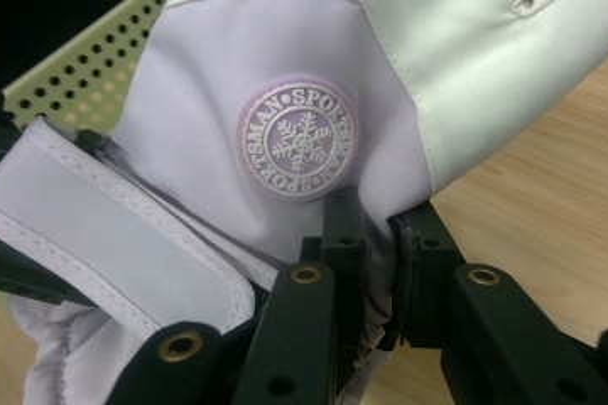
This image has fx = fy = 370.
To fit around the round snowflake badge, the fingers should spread 28 mm.
